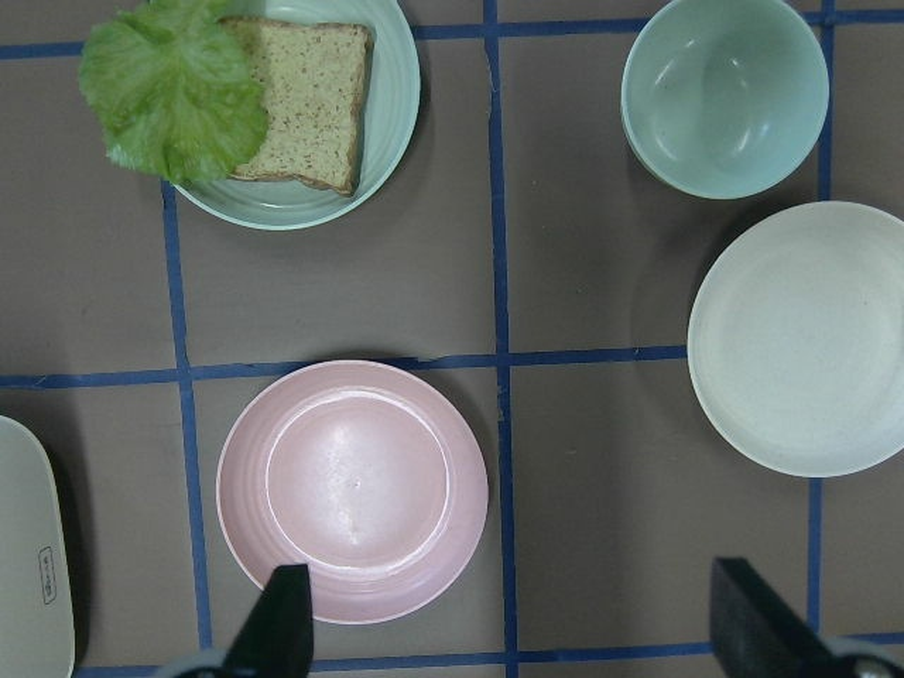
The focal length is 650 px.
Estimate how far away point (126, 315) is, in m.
0.496
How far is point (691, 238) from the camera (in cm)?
49.3
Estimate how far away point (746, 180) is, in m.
0.450
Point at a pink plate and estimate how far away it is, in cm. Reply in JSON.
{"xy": [352, 492], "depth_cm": 51.0}
